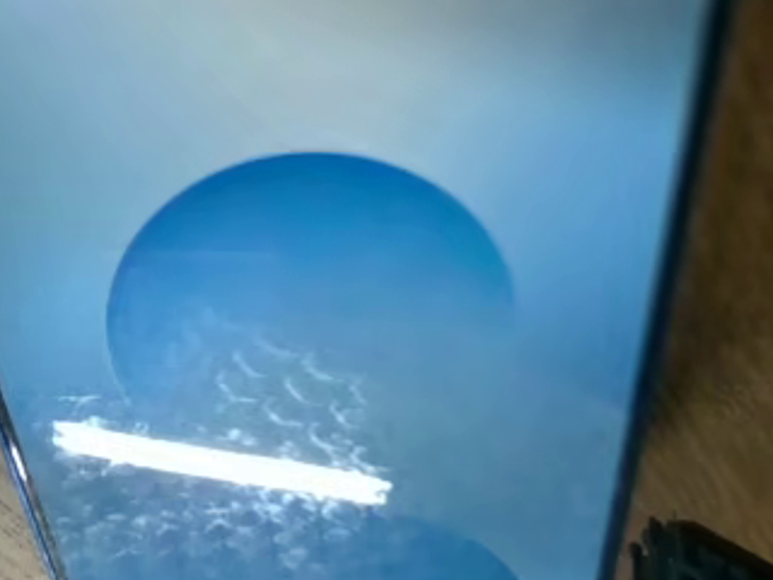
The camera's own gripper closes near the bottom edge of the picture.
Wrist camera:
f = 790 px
Input: What's the depth of the phone near column 293, row 80 in this frame?
Output: Close to 7.6 centimeters.
Input: Need to align with the phone near column 293, row 80: what's my horizontal and vertical correction?
Output: 0.1 centimeters to the right and 5.6 centimeters up should do it.
